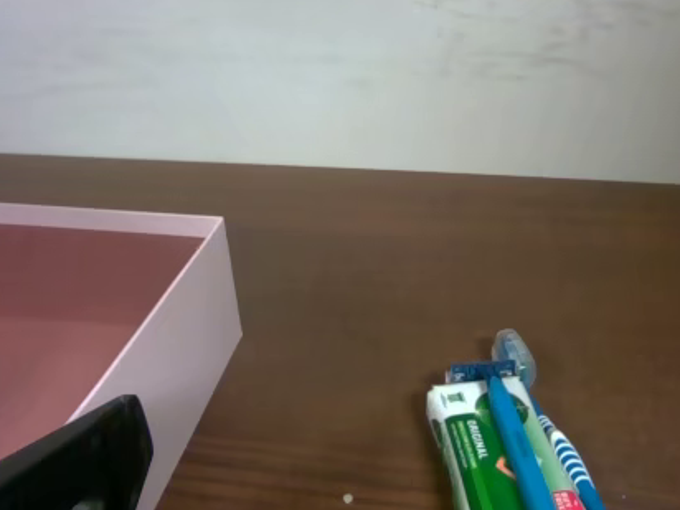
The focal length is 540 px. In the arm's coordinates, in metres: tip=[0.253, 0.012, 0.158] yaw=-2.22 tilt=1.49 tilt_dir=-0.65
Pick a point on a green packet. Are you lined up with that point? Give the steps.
Green packet: pixel (486, 494)
Where the gripper would land if lowered straight down: below the image
Gap right in the image ~ 0.040 m
Gap up in the image ~ 0.085 m
Image right, in the arm's axes = (cos(yaw), sin(yaw)) = (cos(-2.22), sin(-2.22)) = (-0.605, -0.797)
Image up, in the arm's axes = (-sin(yaw), cos(yaw)) = (0.797, -0.605)
Move = gap right * image right + gap up * image up = 0.040 * (-0.605, -0.797) + 0.085 * (0.797, -0.605) = (0.044, -0.083) m
Goal = tip + move = (0.253, 0.012) + (0.044, -0.083) = (0.297, -0.071) m
Length of the move = sqrt(0.044**2 + (-0.083)**2) = 0.094 m
Lined up (within 0.02 m)? 0.094 >= 0.02, so no
